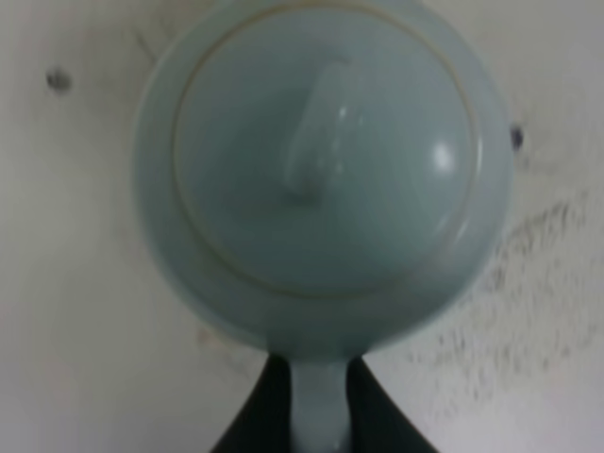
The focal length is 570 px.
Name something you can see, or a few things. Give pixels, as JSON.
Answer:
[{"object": "oblong knob", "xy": [316, 132]}]

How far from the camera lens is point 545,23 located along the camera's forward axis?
0.744ft

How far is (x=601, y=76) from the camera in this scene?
9.01 inches
